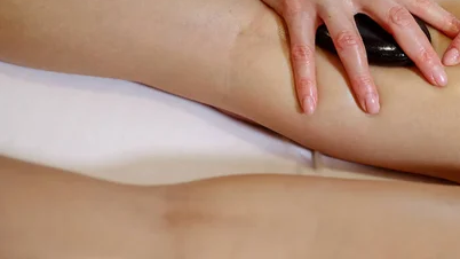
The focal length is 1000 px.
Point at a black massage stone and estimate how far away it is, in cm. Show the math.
Pixel: (373, 42)
Edges: (316, 33), (430, 40)
Apparent span = √((430 − 316)² + (40 − 33)²) = 114 px
Actual span ≈ 8.2 cm
Distance = focal length × actual span / apparent span = 1000 × 8.2 / 114 = 71.9 cm
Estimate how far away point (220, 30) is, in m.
0.72
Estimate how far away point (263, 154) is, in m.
0.74
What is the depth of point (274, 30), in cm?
73.1
